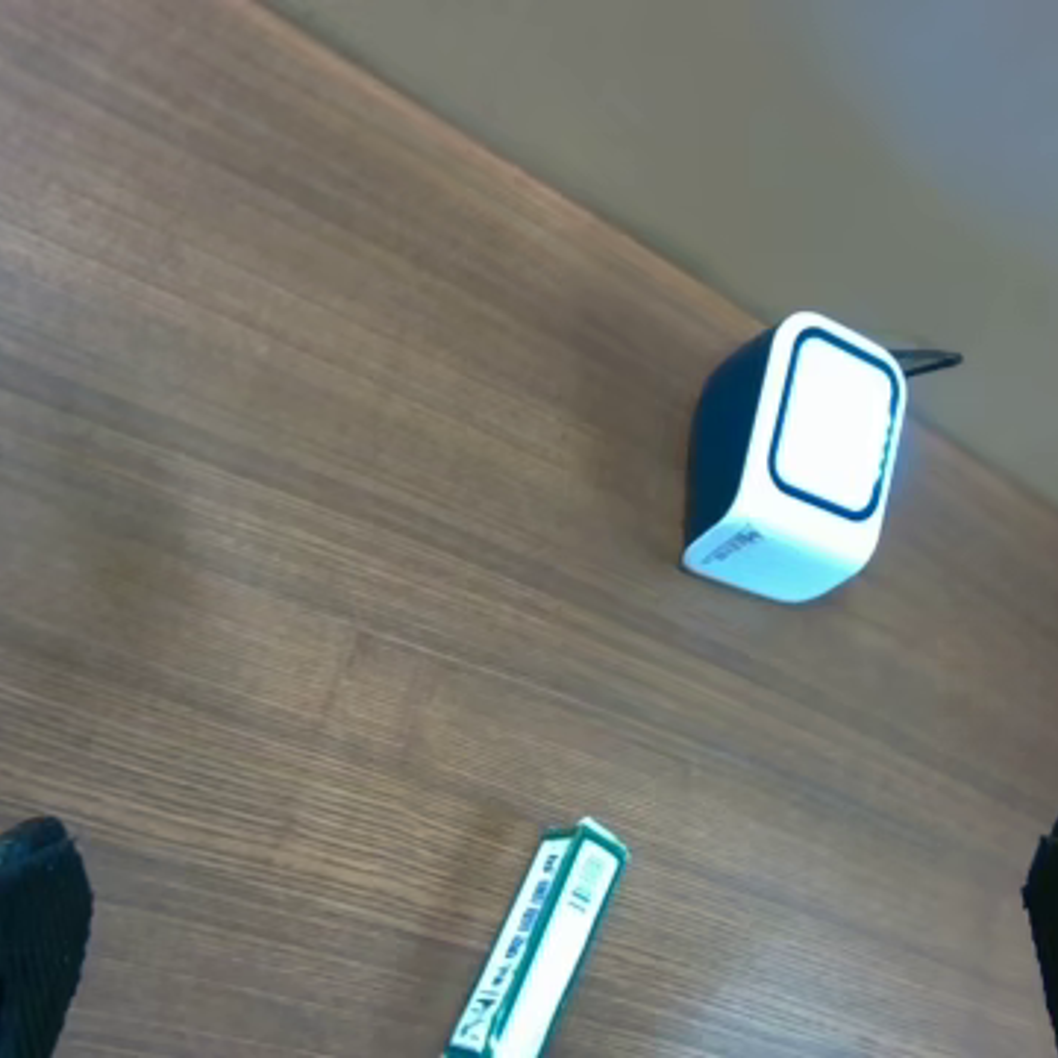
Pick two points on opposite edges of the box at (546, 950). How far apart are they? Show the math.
True size: about 3.3 cm
Edge pixels: (501, 931), (582, 966)
Size in the image = sqrt((582 - 501)^2 + (966 - 931)^2) = 88 px
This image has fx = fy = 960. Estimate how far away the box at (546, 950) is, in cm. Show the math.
Depth = focal length * true size / size in the image = 960 * 3.3 / 88 = 36.0 cm
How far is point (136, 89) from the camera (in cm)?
41.6
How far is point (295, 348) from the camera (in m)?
0.414
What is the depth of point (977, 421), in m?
0.631
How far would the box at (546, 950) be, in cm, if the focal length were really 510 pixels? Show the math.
Depth = focal length * true size / size in the image = 510 * 3.3 / 88 = 19.1 cm
